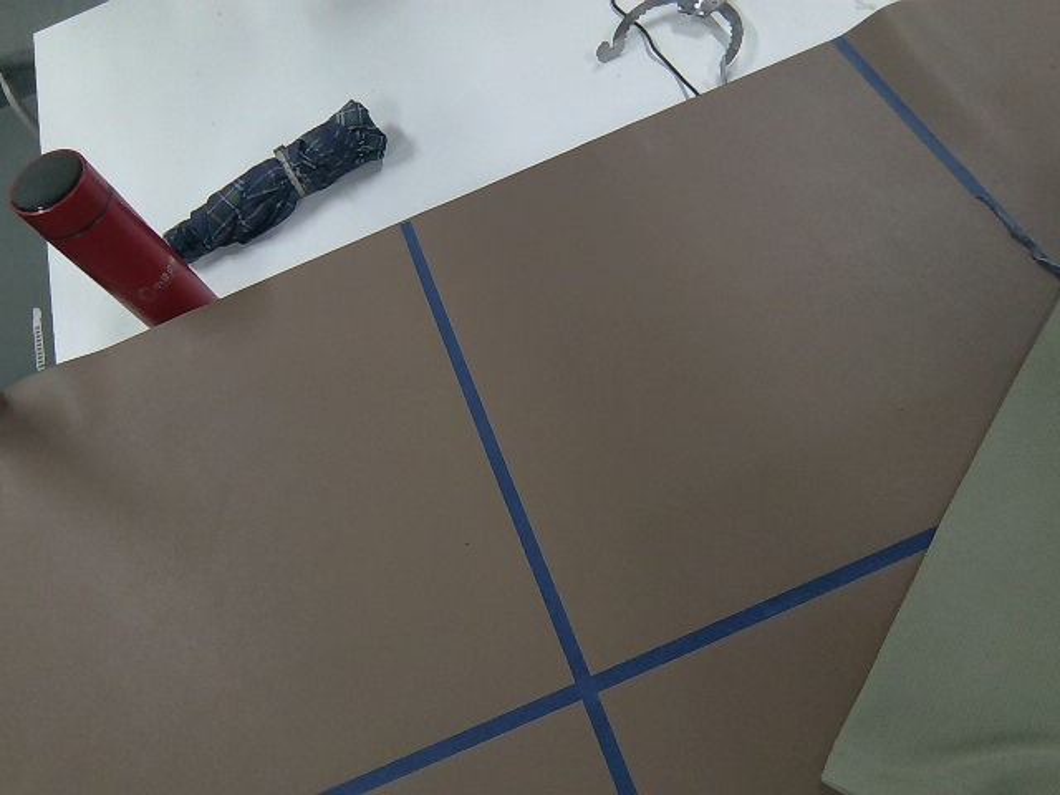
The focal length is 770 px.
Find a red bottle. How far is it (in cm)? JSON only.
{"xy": [60, 194], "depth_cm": 56.0}
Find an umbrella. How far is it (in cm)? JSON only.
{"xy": [348, 141], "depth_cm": 79.3}
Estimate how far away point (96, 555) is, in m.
0.562
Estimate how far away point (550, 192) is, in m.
0.636
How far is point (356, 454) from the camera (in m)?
0.562
